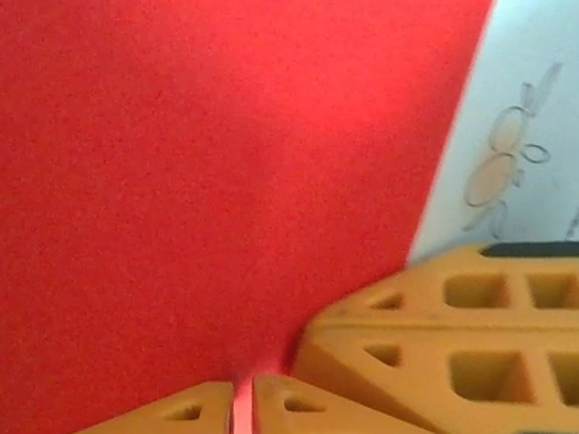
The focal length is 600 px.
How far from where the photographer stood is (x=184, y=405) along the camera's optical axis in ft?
0.266

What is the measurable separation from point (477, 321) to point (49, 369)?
62 mm

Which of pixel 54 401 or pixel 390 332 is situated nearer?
pixel 54 401

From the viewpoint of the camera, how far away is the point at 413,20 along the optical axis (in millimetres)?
80

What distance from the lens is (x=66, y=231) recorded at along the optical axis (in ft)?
0.193

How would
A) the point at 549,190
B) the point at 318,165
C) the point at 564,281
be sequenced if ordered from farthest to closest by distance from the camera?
the point at 549,190
the point at 564,281
the point at 318,165

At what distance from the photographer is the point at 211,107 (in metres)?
0.064

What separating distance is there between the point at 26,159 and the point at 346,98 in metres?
0.042

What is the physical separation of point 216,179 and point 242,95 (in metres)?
0.010

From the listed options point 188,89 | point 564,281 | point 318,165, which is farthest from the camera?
point 564,281

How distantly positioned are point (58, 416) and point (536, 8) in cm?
9.1

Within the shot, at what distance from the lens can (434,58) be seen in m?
0.087

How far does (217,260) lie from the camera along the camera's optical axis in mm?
77

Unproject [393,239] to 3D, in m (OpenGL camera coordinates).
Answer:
(0.017, -0.004, -0.104)

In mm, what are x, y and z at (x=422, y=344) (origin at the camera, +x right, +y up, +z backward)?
(19, -19, -92)

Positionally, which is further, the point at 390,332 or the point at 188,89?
the point at 390,332

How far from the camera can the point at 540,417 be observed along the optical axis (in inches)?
3.07

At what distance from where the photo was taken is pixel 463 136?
0.102 meters

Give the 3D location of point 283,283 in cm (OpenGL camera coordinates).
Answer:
(-0.1, -1.0, -9.0)

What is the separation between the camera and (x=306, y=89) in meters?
0.073

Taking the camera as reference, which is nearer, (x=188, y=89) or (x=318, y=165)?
(x=188, y=89)

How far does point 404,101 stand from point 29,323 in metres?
0.058
